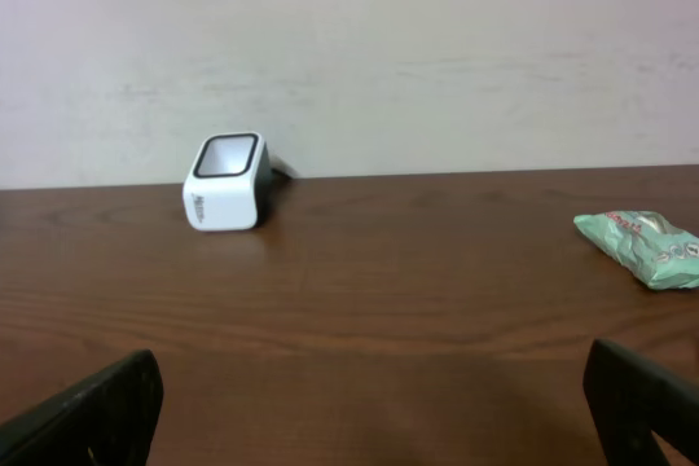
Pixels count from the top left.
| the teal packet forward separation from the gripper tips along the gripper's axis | 23 cm. |
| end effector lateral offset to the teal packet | 25 cm right. |
